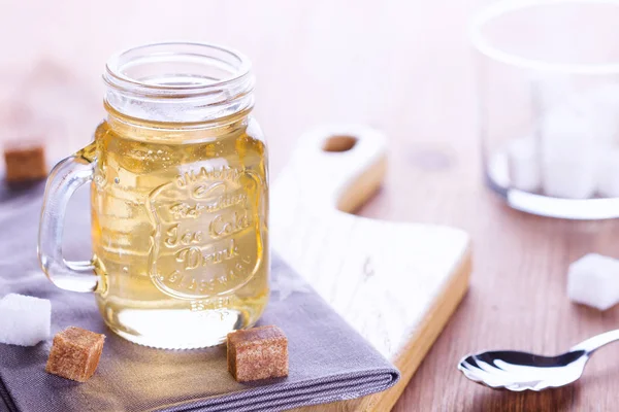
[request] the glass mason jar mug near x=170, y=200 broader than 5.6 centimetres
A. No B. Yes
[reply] B
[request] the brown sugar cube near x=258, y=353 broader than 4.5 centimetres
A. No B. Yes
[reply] A
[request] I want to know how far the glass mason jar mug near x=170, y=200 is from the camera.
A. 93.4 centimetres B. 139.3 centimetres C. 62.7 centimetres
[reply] C
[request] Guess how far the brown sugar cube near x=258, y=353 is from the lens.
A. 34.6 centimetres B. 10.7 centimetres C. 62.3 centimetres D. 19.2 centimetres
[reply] C
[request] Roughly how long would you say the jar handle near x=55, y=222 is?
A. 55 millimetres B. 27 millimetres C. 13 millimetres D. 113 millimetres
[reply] A
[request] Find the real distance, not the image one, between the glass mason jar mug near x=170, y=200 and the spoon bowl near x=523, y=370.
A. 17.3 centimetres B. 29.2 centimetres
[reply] A
